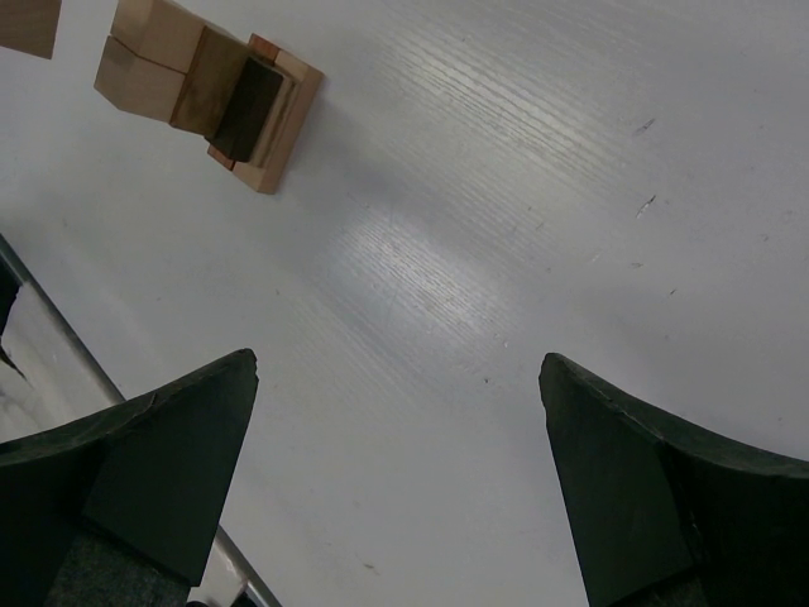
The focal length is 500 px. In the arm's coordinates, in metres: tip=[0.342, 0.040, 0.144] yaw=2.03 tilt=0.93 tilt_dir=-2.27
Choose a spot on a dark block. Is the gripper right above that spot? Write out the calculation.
Dark block: at (257, 89)
Spot straight below the gripper: (527, 324)
Gap right in the image ≈ -0.152 m
Gap up in the image ≈ 0.138 m
Image right, in the arm's axes = (cos(yaw), sin(yaw)) = (cos(2.03), sin(2.03)) = (-0.443, 0.896)
Image up, in the arm's axes = (-sin(yaw), cos(yaw)) = (-0.896, -0.443)
Move = gap right · image right + gap up · image up = -0.152 · (-0.443, 0.896) + 0.138 · (-0.896, -0.443) = (-0.056, -0.197) m
Goal = tip + move = (0.342, 0.040) + (-0.056, -0.197) = (0.286, -0.157) m
Length of the move = √((-0.056)² + (-0.197)²) = 0.205 m
Lined up (within 0.02 m)? 0.205 ≥ 0.02, so no
